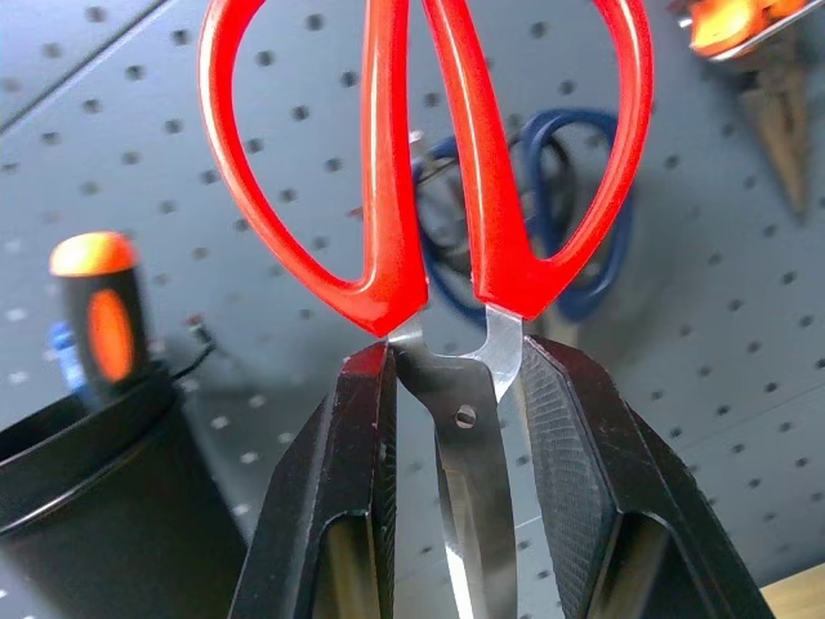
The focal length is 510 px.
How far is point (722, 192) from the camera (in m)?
0.23
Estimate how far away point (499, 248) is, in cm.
9.6
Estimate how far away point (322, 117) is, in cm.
22.8
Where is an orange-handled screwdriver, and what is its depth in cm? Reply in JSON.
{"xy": [93, 265], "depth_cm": 18.3}
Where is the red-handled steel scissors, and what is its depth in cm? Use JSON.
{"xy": [517, 284], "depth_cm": 9.8}
